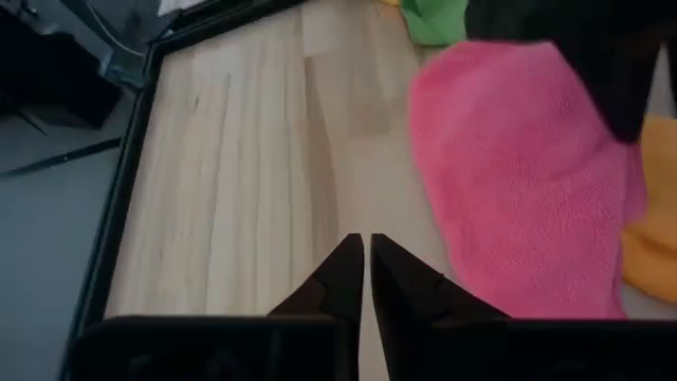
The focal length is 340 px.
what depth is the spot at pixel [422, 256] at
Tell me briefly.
About 11.7 inches.

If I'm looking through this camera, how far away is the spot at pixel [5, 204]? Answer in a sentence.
That's 77.0 inches.

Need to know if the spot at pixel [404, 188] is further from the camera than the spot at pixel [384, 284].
yes

